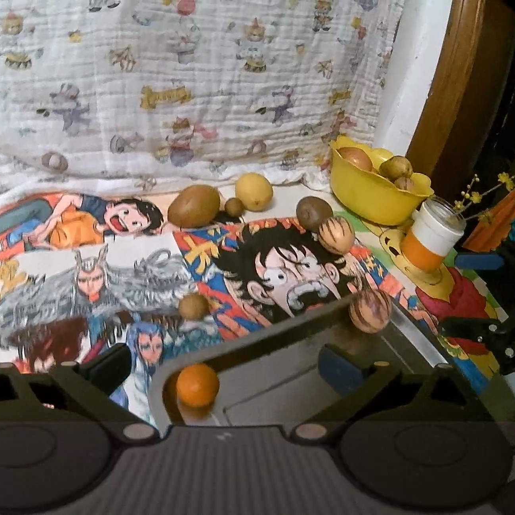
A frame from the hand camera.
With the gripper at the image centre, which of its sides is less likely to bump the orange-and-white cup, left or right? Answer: Left
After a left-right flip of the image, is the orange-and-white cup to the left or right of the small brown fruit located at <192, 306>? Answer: Left
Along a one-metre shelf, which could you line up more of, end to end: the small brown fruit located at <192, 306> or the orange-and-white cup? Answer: The small brown fruit
